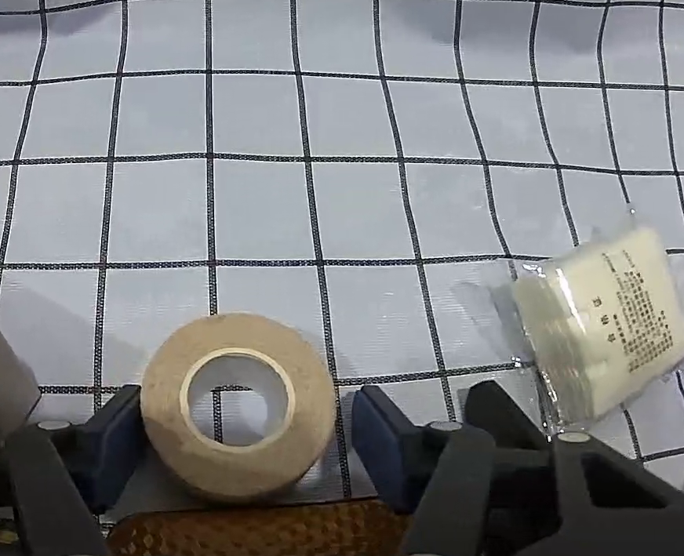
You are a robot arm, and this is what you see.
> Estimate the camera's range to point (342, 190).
203 mm or so.
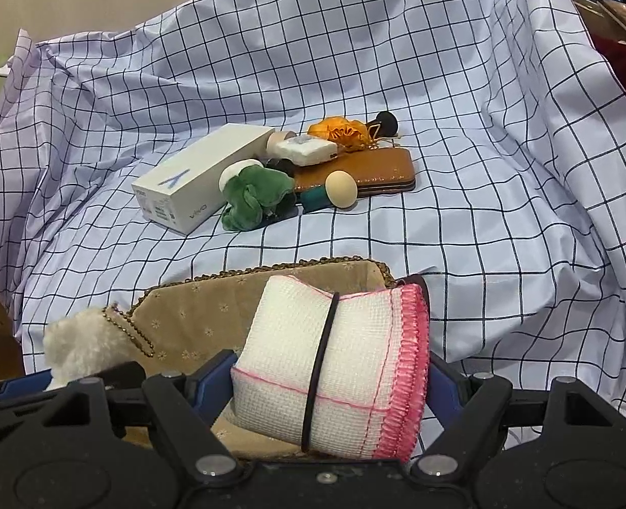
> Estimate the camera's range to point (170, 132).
638 mm or so.
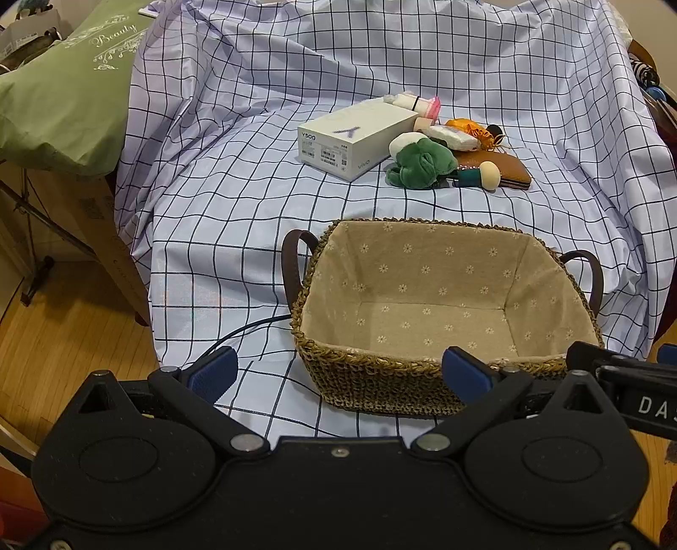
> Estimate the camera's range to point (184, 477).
45 mm or so.
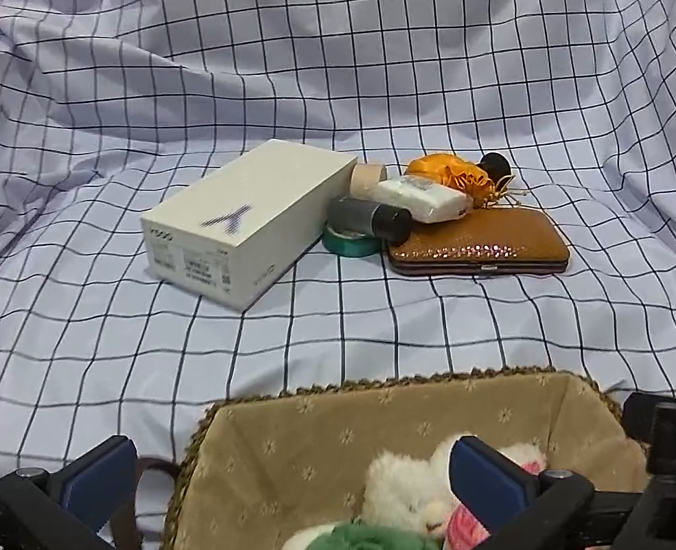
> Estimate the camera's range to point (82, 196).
483 mm or so.
